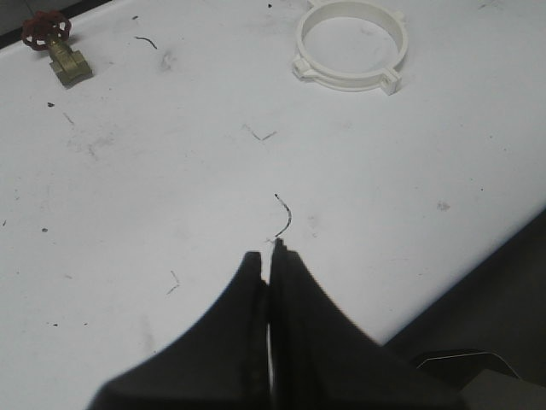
Operator: Find the distance between the spot at (154, 305) and the camera.
Robot: About 337 millimetres.
Operator: the depth at the spot at (167, 134)?
Robot: About 419 millimetres.
Operator: distance the spot at (154, 305) and the spot at (20, 263)
Robot: About 125 millimetres.
Operator: Estimate the depth separation of the spot at (33, 99) relative to the spot at (20, 263).
Robot: About 87 millimetres.
Operator: Say how far the spot at (21, 69) is from the spot at (167, 134).
Robot: About 194 millimetres.
Operator: What's the range from the camera to the spot at (20, 307)?
Robot: About 339 millimetres.
Operator: Could you figure out which of the spot at (21, 69) and the spot at (457, 184) is farther away?
Robot: The spot at (21, 69).
Operator: The spot at (457, 184) from the spot at (33, 99), distance?
Robot: About 434 millimetres.
